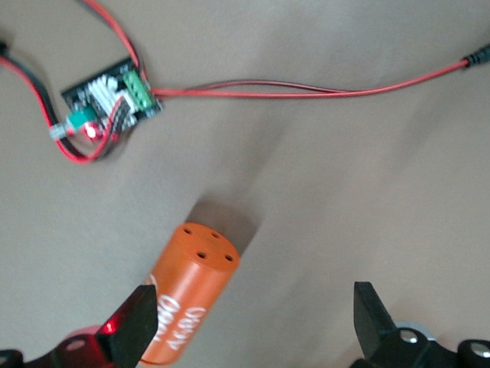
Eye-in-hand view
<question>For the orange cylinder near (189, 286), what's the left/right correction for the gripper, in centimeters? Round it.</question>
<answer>left by 4 cm</answer>
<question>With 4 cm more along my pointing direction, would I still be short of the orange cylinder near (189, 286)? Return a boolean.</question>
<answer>false</answer>
